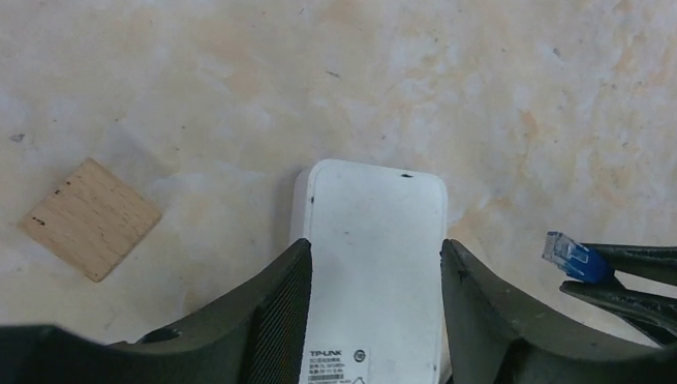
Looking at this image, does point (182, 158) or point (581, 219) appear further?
point (581, 219)

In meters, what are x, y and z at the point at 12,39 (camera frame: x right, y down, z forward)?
(-0.120, -0.056, 0.175)

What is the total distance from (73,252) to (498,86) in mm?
223

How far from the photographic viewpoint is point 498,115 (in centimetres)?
25.3

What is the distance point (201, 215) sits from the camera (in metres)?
0.192

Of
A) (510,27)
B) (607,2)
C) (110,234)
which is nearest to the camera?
(110,234)

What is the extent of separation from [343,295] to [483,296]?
3.99 inches

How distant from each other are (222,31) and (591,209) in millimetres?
240

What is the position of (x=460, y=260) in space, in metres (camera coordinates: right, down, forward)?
(0.033, 0.018, 0.117)

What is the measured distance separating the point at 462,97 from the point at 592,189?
11.2 cm

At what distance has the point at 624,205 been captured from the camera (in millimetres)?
286

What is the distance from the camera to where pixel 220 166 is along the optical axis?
0.645 ft

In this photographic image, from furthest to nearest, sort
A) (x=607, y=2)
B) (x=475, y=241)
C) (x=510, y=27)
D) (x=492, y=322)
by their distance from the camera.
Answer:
1. (x=607, y=2)
2. (x=510, y=27)
3. (x=475, y=241)
4. (x=492, y=322)

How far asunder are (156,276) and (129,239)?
3.5cm

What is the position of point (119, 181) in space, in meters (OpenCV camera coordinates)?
(-0.073, -0.003, 0.155)

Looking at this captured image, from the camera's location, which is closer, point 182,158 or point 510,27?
point 182,158

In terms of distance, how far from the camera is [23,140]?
0.567 ft

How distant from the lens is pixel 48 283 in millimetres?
171

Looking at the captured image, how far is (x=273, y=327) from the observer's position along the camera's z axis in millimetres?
92

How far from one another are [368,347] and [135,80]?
0.146m

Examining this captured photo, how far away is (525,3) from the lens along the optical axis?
0.883ft

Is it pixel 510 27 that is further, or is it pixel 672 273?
pixel 510 27

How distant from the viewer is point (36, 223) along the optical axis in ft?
0.479
